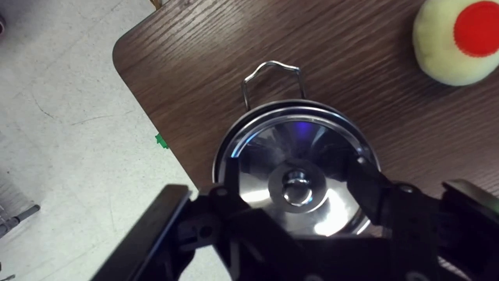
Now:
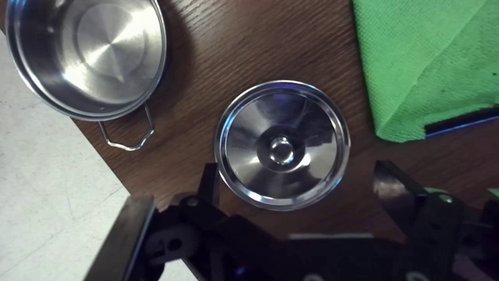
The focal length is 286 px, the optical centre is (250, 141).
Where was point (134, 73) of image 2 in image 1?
hidden
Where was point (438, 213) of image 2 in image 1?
on the gripper
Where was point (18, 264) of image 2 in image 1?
[60, 270]
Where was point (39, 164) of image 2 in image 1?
[85, 178]
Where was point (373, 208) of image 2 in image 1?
out of view
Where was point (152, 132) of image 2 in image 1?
hidden
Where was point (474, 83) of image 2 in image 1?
out of view
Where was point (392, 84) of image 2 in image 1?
out of view
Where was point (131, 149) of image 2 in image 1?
hidden
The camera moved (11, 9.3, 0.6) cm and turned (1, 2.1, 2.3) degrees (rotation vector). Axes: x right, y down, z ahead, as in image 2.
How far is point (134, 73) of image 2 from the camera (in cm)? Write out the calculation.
In image 1: hidden, so can't triangulate
Depth by eye ~ 20.4 cm
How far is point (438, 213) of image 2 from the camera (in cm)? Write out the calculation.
In image 1: it moves with the camera, so can't triangulate
Depth by eye ~ 10.2 cm
